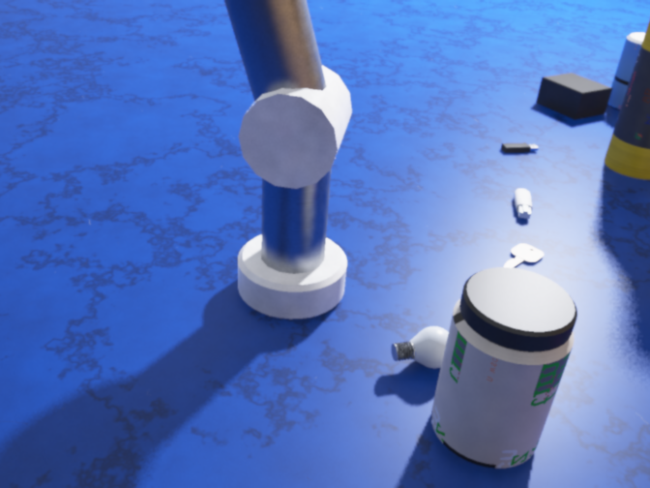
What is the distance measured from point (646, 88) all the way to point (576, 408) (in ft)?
1.53

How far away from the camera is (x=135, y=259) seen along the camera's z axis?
576mm

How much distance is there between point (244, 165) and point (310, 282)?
0.29 meters

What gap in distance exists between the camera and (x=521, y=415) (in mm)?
374

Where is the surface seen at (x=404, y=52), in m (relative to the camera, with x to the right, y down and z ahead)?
(0.154, -0.368, 1.221)

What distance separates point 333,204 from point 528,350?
0.37 m

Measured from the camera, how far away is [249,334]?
1.639 ft

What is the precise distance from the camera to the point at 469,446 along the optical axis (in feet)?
1.30

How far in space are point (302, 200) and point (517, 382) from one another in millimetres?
206

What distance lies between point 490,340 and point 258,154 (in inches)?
8.08

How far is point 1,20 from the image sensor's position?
1233 mm

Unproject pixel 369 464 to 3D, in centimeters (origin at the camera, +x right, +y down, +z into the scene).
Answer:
(2.8, 13.9, 40.2)

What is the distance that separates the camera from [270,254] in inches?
20.12

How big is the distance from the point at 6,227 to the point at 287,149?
0.33 meters

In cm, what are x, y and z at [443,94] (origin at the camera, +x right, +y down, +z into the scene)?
(19.2, -24.2, 102.5)

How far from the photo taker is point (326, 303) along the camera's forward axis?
0.52 m

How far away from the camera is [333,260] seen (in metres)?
0.53

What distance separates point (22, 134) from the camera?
2.601ft
